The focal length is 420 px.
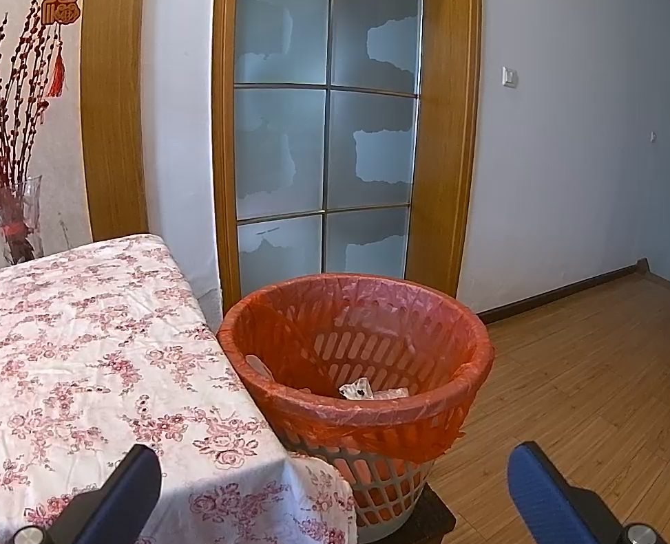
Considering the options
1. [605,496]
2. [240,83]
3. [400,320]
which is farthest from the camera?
[240,83]

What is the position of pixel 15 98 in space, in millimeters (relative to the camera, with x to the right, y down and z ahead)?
(-597, -358, 585)

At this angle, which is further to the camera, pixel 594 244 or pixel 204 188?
pixel 594 244

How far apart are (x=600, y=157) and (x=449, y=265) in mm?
1434

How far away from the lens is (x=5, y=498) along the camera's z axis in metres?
0.181

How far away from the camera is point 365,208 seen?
1.847 metres

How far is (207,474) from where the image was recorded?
23.2 cm

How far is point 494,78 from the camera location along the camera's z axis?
62.51 inches

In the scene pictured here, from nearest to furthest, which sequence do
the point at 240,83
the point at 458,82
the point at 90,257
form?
the point at 90,257 → the point at 240,83 → the point at 458,82

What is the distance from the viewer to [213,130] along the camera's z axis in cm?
111.6

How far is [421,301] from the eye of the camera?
0.533 m

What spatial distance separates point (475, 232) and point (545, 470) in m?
1.854

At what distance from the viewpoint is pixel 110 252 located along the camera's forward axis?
0.648 m

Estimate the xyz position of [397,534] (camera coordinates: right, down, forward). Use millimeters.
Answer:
(87, 355, 493)

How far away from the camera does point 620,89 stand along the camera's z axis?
2.128 metres

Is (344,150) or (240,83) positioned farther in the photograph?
(344,150)

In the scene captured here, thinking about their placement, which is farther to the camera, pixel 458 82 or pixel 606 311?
pixel 606 311

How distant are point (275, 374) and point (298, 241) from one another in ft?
4.072

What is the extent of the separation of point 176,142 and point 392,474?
1.028 meters

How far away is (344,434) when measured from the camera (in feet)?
1.037

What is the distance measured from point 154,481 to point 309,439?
0.798 ft

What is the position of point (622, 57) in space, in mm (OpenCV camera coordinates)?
(1857, -1505, 2051)

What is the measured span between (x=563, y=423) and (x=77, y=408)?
1.566 metres
